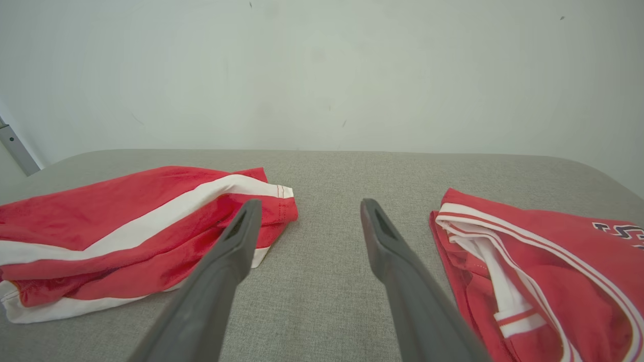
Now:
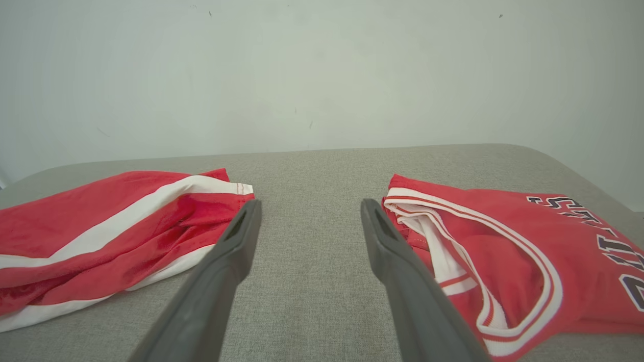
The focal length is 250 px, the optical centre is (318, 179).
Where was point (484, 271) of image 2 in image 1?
[558, 310]
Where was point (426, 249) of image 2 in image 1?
[487, 276]
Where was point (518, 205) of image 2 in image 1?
[586, 232]
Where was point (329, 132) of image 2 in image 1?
[363, 133]
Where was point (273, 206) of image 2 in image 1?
[311, 211]
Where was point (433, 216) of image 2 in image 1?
[495, 239]
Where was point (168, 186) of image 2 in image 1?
[208, 184]
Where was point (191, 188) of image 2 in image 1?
[232, 189]
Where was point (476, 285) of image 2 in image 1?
[545, 324]
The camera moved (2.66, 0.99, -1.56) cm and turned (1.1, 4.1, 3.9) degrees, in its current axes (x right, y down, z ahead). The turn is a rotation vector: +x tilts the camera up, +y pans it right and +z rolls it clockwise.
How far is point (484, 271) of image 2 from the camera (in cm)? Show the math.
Match in image 1: (558, 310)
Lens distortion: too large to triangulate
Depth ≈ 17.2 cm
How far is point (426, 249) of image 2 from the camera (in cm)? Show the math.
Match in image 1: (487, 276)
Lens distortion: small
Without the rotation = (487, 276) rotated by (-1.1, -4.1, -3.9) degrees = (469, 266)
Disparity in x = 469 − 426 = 43 px
Pixels from centre = 469 − 318 = 151 px
Depth = (focal length × move right − pixels from centre × move ahead) / disparity = (250 × 2.66 − 151 × (-1.56)) / 43 = (665 − (-235.56)) / 43 = 900.56 / 43 = 20.9 cm
